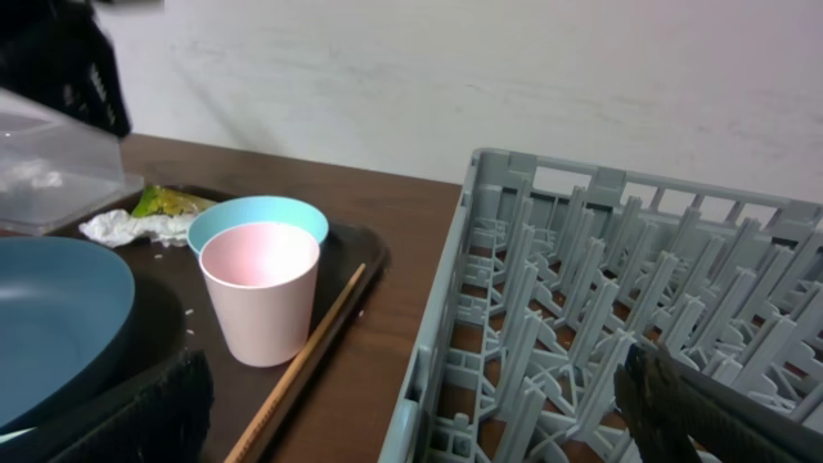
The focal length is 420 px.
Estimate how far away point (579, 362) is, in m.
0.310
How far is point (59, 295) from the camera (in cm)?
32.1
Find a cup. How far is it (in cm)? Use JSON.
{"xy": [259, 256], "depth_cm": 30.3}
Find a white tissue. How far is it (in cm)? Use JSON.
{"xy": [112, 229], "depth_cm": 40.0}
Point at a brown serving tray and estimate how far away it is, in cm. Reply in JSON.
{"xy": [170, 282], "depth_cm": 36.3}
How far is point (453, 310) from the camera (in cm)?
31.8
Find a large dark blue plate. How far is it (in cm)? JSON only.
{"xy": [67, 281], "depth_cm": 32.3}
